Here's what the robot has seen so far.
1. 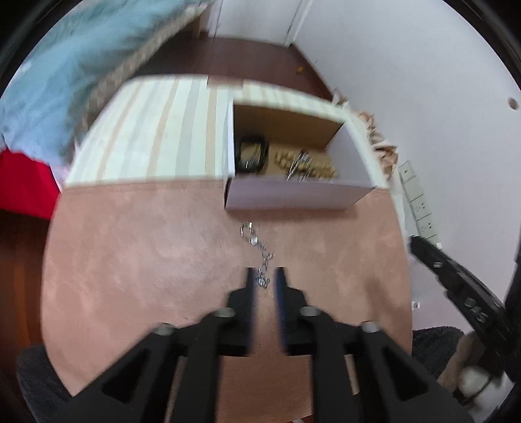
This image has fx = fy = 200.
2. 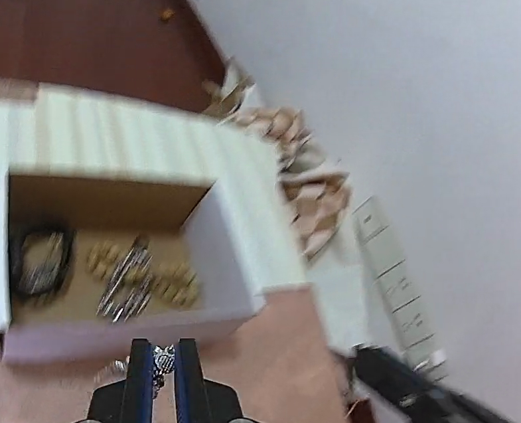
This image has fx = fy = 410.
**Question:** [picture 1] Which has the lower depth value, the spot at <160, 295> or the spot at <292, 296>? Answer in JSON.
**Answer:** {"answer": "spot at <292, 296>"}

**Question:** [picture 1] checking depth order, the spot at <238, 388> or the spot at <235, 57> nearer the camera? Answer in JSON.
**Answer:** {"answer": "spot at <238, 388>"}

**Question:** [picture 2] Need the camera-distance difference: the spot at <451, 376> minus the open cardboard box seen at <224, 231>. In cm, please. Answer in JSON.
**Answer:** {"answer_cm": 41.0}

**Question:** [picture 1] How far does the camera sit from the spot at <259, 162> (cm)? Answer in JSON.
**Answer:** {"answer_cm": 25.5}

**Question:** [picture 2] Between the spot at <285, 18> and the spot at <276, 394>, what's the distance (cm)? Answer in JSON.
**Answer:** {"answer_cm": 117.0}

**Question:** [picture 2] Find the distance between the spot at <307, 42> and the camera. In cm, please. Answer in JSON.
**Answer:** {"answer_cm": 113.4}

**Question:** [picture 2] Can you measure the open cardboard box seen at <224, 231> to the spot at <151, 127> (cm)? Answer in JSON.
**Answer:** {"answer_cm": 19.3}

